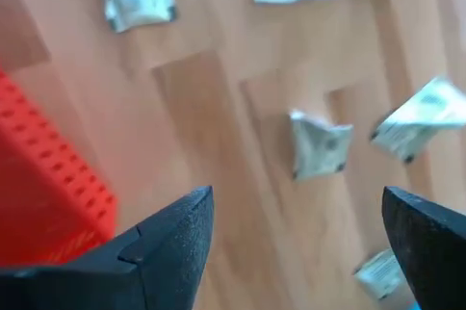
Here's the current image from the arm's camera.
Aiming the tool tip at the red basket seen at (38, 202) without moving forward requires 13.6 centimeters to the left and 3.1 centimeters down.
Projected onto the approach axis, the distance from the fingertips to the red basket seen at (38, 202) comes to 4.7 centimeters.
